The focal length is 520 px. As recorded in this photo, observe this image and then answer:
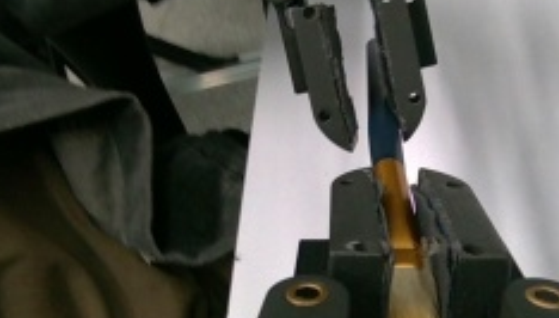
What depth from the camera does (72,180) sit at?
35.6 cm

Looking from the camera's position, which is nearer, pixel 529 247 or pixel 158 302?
pixel 529 247

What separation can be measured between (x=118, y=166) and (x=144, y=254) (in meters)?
0.06

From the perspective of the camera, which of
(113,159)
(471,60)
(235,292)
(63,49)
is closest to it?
(235,292)

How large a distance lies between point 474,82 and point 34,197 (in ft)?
0.90

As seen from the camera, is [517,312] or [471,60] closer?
[517,312]

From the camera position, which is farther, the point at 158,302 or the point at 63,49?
the point at 63,49

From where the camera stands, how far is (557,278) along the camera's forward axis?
18.0cm

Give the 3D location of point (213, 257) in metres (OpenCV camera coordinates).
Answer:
(-0.040, 0.061, 0.329)

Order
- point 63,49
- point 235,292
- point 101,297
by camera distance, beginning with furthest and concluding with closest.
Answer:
point 63,49
point 101,297
point 235,292

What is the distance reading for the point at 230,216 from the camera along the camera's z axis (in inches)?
13.25

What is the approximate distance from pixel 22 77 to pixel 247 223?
187 mm

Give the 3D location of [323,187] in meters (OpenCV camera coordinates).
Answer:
(0.022, 0.014, 0.251)

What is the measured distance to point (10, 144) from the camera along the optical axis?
0.35 metres

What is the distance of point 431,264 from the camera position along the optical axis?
0.08 meters

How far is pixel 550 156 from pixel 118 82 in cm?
36.6

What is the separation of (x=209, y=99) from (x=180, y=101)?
8.3 cm

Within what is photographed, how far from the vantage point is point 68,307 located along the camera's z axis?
323 mm

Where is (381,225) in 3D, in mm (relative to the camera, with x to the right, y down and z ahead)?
(17, 11, 87)

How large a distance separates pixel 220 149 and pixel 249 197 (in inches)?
4.80

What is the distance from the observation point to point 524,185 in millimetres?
207

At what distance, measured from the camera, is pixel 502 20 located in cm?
26.7

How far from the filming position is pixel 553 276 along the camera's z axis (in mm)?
181
